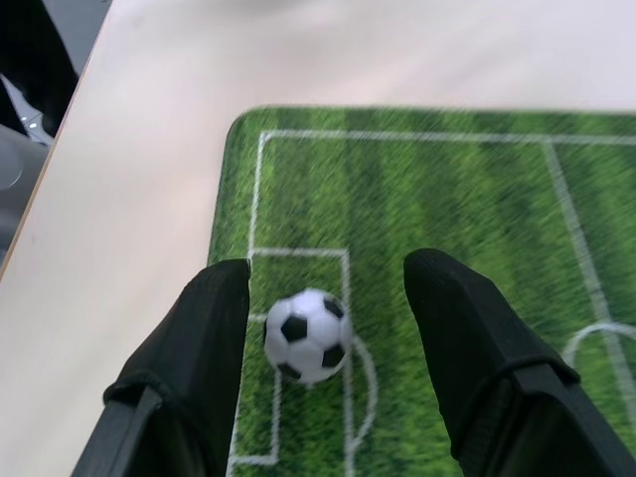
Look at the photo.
The width across the ball works out to 2.3 centimeters.
Along the camera's viewing axis, the ball is 9.8 centimeters out.
